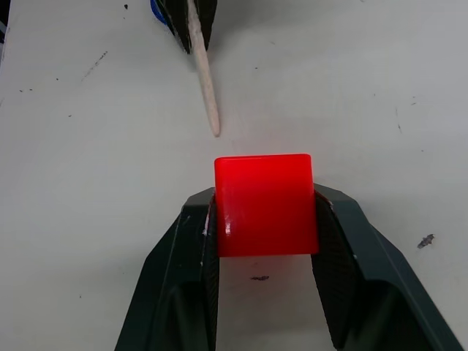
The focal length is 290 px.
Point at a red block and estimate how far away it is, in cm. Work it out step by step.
Pixel: (265, 200)
Endpoints: (264, 156), (268, 254)
Span in pixels = sqrt((268 - 264)^2 + (254 - 156)^2) = 98 px
Real span: about 2.8 cm
Depth = focal length * real span / span in pixels = 290 * 2.8 / 98 = 8.3 cm
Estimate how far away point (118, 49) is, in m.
0.13
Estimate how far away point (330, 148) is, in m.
0.11
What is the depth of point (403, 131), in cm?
11.4
